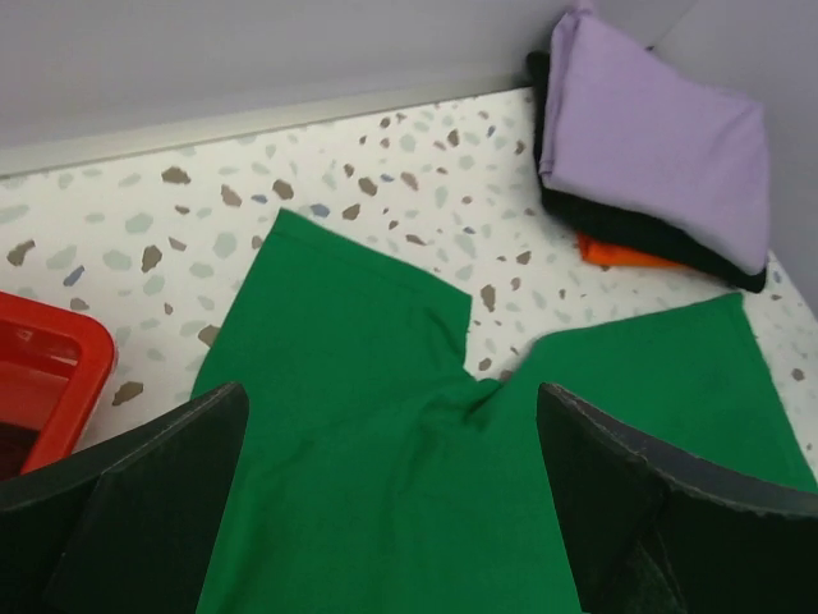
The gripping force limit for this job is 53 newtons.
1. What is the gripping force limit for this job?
The gripping force limit is 53 newtons.
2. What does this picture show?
A gripper's fingers reach over cloth on a speckled surface, with a stack of folded fabric and part of a plastic container nearby.
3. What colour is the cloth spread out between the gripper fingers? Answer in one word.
Green
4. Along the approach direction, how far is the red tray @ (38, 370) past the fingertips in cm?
8
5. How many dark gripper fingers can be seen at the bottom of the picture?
Two gripper fingers
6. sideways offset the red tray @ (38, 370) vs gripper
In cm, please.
21 to the left
